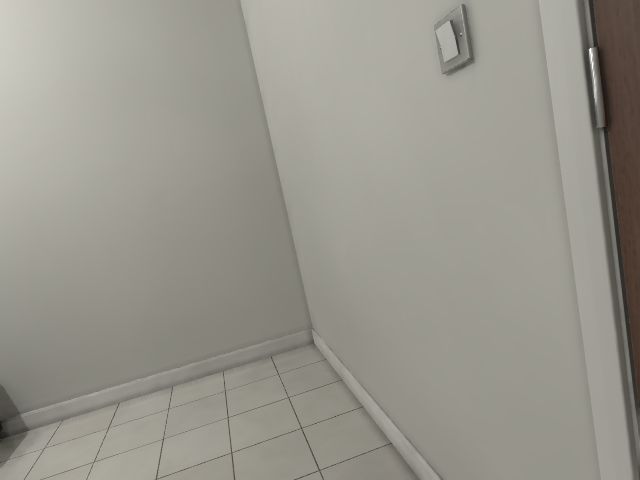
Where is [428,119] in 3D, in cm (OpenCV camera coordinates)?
(21.8, -24.2, 86.6)

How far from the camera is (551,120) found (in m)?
0.576

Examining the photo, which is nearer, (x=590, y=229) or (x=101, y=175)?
(x=590, y=229)

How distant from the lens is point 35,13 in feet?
7.314

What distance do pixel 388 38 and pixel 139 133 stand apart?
186.8 cm

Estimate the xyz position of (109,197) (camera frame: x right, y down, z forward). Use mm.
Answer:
(-1167, -236, 2391)

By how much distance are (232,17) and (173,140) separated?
786mm

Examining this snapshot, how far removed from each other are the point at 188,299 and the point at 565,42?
2.370m

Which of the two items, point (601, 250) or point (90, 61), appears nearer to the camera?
point (601, 250)

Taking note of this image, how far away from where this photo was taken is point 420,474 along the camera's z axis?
4.549 ft

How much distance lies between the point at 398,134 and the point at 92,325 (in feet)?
7.094

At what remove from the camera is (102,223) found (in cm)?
239.3

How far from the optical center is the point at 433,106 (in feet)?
2.750

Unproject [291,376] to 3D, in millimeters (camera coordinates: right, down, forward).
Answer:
(-155, 744, 2351)

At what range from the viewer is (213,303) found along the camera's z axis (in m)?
2.585

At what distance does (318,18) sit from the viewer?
132.9cm

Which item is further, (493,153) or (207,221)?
(207,221)

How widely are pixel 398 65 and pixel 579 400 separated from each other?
2.342 ft

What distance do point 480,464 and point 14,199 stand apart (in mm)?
2470

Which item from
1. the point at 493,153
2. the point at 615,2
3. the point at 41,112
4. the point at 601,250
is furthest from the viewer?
the point at 41,112

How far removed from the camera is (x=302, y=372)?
2.371 m

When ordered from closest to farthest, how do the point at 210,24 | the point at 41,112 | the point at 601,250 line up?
1. the point at 601,250
2. the point at 41,112
3. the point at 210,24

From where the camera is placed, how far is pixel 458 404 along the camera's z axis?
1.040 m
